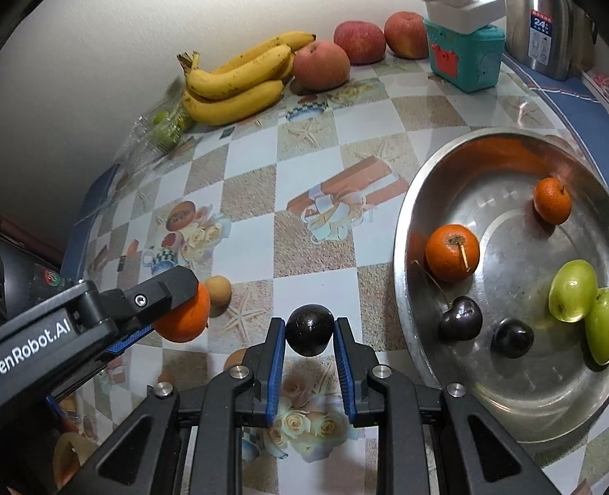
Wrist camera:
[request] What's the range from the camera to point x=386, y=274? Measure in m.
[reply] 0.168 m
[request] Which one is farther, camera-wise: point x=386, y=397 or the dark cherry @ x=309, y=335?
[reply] the dark cherry @ x=309, y=335
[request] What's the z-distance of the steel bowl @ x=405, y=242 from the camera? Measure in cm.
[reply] 13.9 cm
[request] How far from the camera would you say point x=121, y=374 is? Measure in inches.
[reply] 8.8 in
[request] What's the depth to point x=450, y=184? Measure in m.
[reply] 0.158 m
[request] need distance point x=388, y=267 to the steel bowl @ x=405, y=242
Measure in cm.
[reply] 3.5 cm
